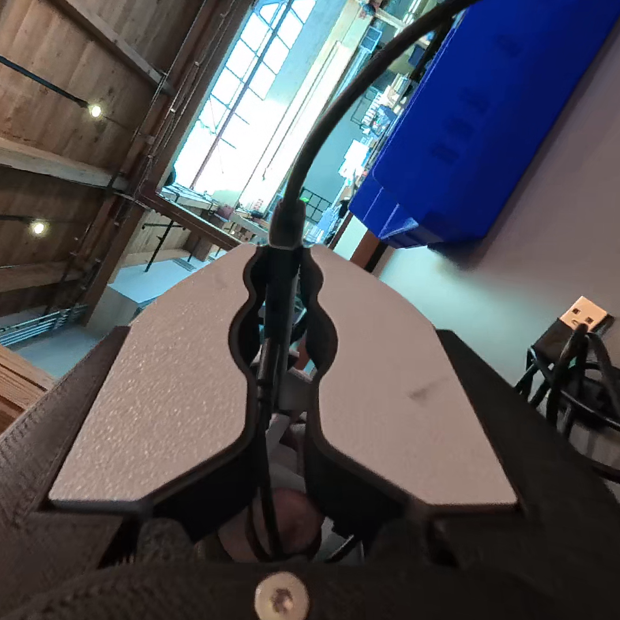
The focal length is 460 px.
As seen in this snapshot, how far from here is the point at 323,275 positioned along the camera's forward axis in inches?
4.40

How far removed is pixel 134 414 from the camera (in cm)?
7.6

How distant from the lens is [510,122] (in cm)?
35.7

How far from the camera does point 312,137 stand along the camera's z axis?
0.373 feet

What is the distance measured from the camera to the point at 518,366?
22.9 centimetres

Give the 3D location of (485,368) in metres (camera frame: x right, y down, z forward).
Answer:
(0.032, 0.010, 0.089)

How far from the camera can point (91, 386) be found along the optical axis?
0.08 meters

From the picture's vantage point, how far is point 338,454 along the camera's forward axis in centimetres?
7.2

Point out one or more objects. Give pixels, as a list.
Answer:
- flat metal plug (586, 318)

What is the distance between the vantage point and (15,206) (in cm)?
412.3

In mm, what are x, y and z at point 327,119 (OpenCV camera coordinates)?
(4, -48, 113)

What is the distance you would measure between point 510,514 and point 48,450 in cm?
6.7
